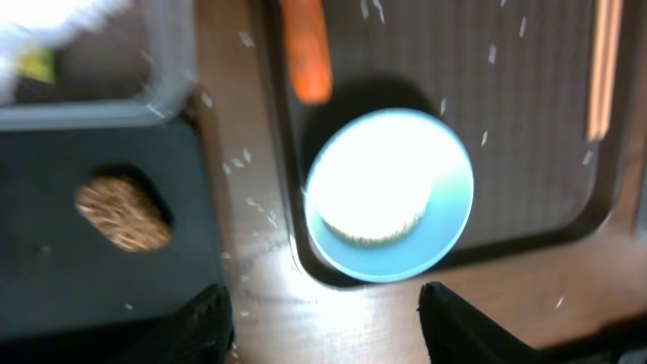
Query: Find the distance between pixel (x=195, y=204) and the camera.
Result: The depth of pixel (x=195, y=204) is 0.249 metres.
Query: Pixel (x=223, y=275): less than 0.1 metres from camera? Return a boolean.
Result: false
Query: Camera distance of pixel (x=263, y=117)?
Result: Pixel (x=263, y=117) lies at roughly 0.243 metres from the camera.
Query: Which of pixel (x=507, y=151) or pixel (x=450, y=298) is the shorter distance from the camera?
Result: For pixel (x=507, y=151) versus pixel (x=450, y=298), closer to the camera is pixel (x=450, y=298).
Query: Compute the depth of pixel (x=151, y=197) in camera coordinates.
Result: The distance from the camera to pixel (x=151, y=197) is 0.238 metres.
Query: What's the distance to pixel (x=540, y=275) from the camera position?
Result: The range from the camera to pixel (x=540, y=275) is 0.324 metres.
